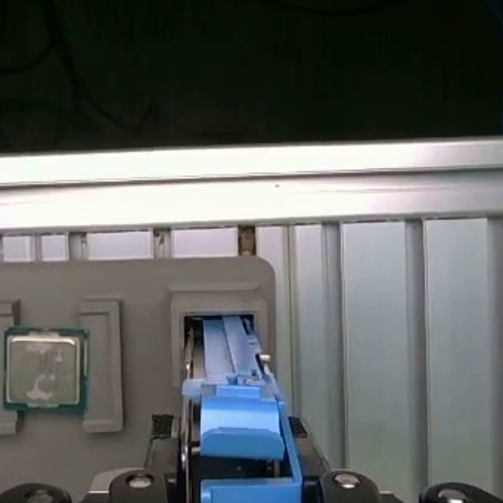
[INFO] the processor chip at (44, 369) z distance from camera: 0.257m
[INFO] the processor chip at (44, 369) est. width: 0.035m
